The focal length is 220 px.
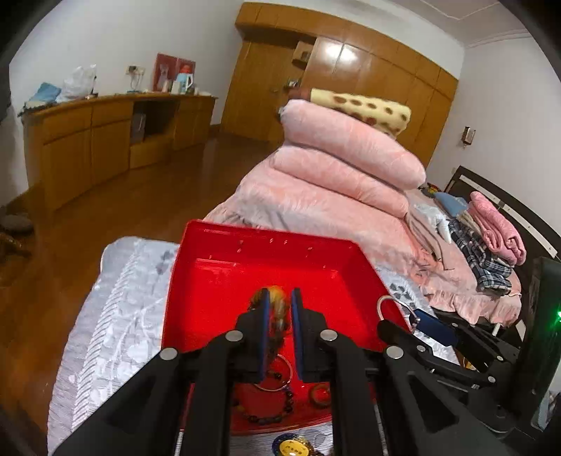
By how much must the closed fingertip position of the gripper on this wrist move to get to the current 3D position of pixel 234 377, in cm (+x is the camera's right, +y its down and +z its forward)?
(-1.6, 1.3, -6.9)

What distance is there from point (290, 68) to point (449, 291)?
3.62 m

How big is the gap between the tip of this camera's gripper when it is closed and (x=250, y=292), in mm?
153

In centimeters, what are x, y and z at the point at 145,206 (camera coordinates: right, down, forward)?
(-82.2, -19.7, 111.4)

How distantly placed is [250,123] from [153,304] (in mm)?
3736

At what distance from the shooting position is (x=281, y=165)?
821 mm

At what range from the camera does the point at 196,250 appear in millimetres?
273

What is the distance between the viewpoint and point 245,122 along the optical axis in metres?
3.31

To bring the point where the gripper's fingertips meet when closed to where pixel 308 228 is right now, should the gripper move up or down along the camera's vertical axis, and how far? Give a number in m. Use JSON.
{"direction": "up", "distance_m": 0.069}

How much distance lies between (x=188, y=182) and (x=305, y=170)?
42.02 inches

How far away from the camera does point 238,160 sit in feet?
7.28

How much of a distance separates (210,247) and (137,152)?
5.275 ft

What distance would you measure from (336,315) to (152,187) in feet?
4.88

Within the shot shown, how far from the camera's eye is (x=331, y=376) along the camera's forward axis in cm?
6.2

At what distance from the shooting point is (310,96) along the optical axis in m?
0.72

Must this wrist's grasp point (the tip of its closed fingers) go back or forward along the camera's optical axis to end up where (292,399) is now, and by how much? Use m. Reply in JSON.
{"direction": "forward", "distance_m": 0.040}

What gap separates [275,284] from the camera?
297 mm

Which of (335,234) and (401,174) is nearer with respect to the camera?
(335,234)

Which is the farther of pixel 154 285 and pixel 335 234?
pixel 335 234

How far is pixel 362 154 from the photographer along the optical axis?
73.0cm

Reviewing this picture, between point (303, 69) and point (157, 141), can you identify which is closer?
point (157, 141)

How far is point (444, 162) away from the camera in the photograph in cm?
231.0

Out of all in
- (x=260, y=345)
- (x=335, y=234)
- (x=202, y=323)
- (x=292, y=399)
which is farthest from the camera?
(x=335, y=234)

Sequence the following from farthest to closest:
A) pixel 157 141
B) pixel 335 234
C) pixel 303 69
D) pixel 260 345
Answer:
pixel 303 69 → pixel 157 141 → pixel 335 234 → pixel 260 345

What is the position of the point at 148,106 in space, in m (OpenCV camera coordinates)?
(-1.162, -1.158, 1.357)

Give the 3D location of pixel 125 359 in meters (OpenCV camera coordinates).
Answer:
(-0.153, 0.118, 0.145)

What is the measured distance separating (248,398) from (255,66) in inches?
158.31
